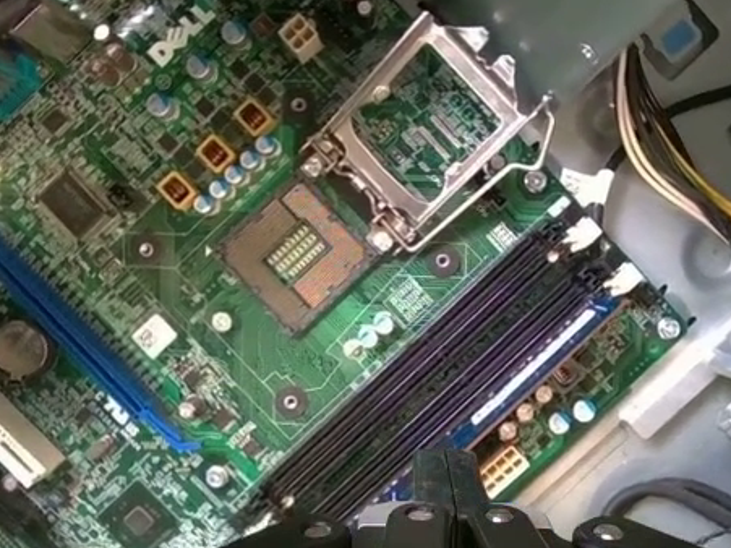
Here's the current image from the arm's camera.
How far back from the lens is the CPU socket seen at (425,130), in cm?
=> ~22.7 cm.
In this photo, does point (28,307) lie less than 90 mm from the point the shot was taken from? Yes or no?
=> No.
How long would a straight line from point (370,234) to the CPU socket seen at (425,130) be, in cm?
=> ~4.1 cm.
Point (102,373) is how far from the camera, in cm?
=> ~22.5 cm.
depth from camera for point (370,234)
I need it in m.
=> ~0.228 m.
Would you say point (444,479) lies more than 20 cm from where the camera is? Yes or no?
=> No.
